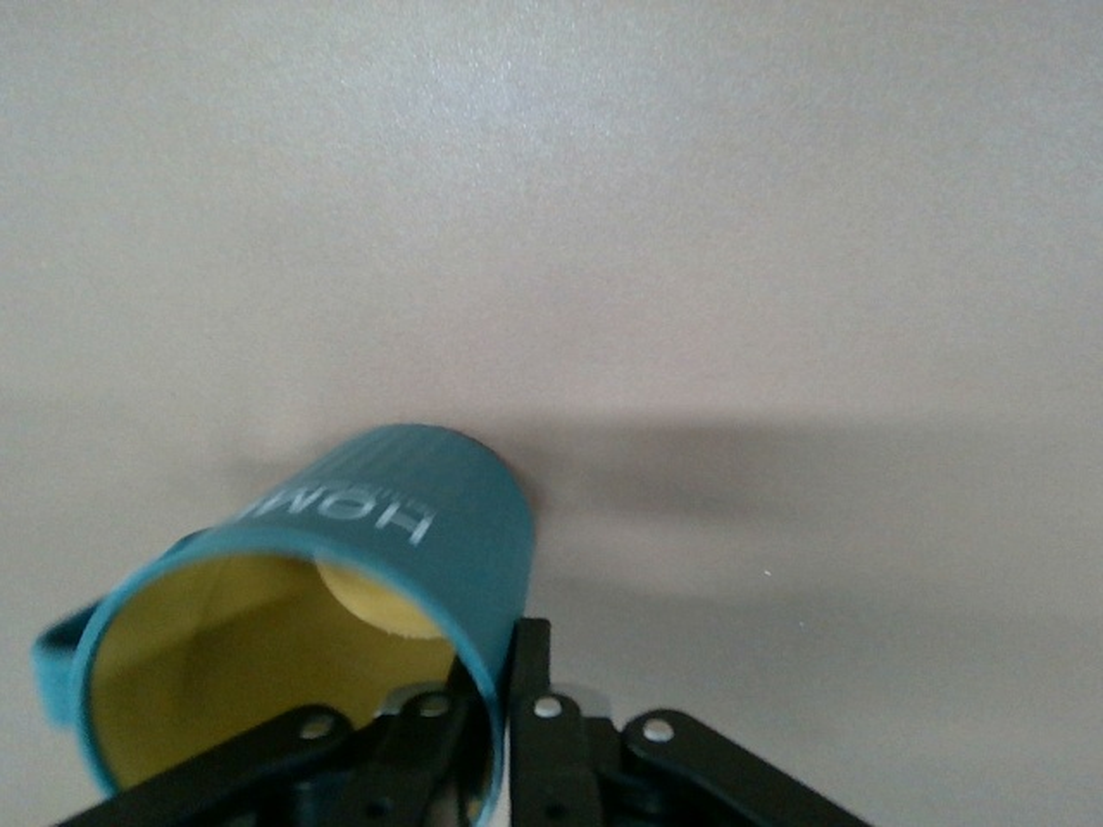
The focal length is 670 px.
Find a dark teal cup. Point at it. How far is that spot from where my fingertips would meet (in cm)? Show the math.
Where the fingertips would meet: at (512, 659), depth ≈ 16.4 cm
Dark teal cup: at (373, 572), depth ≈ 11.5 cm
Ahead = object depth − fingertip depth = 11.5 − 16.4 = -4.9 cm
Right of the fingertips ≈ -2.1 cm
Down from the fingertips ≈ -3.3 cm
Distance = √(ahead² + right² + down²) = √((-4.9)² + (-2.1)² + (-3.3)²) = 6.3 cm
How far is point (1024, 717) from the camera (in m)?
0.215
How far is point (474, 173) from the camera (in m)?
0.193
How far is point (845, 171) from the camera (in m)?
0.186
